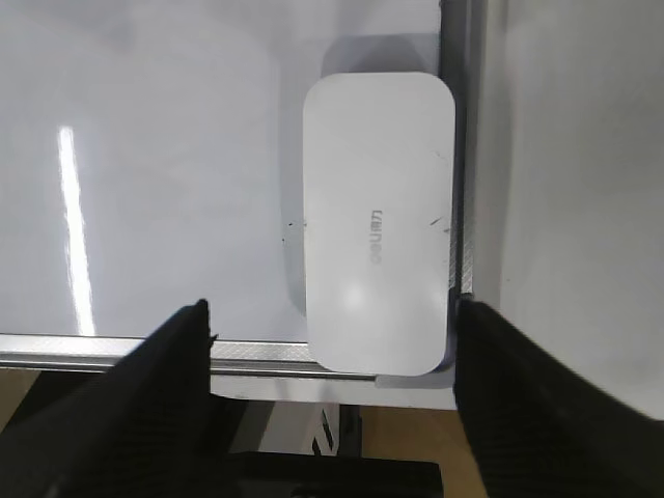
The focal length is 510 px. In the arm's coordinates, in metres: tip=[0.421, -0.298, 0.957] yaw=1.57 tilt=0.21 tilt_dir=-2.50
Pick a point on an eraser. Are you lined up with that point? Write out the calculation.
Eraser: pixel (379, 223)
Spot straight below the gripper: (353, 232)
Gap right in the picture ≈ 0.011 m
Gap up in the picture ≈ 0.004 m
Picture right, in the arm's axes = (cos(yaw), sin(yaw)) = (cos(1.57), sin(1.57)) = (0.001, 1.000)
Picture up, in the arm's axes = (-sin(yaw), cos(yaw)) = (-1.000, 0.001)
Move = gap right × picture right + gap up × picture up = 0.011 × (0.001, 1.000) + 0.004 × (-1.000, 0.001) = (-0.004, 0.011) m
New position = tip + move = (0.421, -0.298) + (-0.004, 0.011) = (0.417, -0.287) m
Length of the move = √((-0.004)² + 0.011²) = 0.012 m
Lined up (within 0.02 m)? 0.012 < 0.02, so yes
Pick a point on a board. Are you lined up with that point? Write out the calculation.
Board: pixel (156, 156)
Spot straight below the gripper: (353, 232)
Gap right in the picture ≈ -0.099 m
Gap up in the picture ≈ 0.026 m
Picture right, in the arm's axes = (cos(yaw), sin(yaw)) = (cos(1.57), sin(1.57)) = (0.001, 1.000)
Picture up, in the arm's axes = (-sin(yaw), cos(yaw)) = (-1.000, 0.001)
Move = gap right × picture right + gap up × picture up = -0.099 × (0.001, 1.000) + 0.026 × (-1.000, 0.001) = (-0.026, -0.099) m
New position = tip + move = (0.421, -0.298) + (-0.026, -0.099) = (0.395, -0.397) m
Length of the move = √((-0.026)² + (-0.099)²) = 0.102 m
Lined up (within 0.02 m)? 0.102 ≥ 0.02, so no
